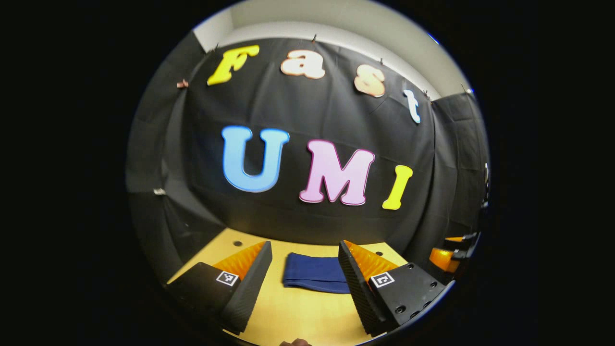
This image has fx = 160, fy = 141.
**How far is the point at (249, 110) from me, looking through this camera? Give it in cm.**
55.2 cm

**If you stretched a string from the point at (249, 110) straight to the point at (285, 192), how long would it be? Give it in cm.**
44.0 cm

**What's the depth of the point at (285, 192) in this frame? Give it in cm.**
68.4 cm

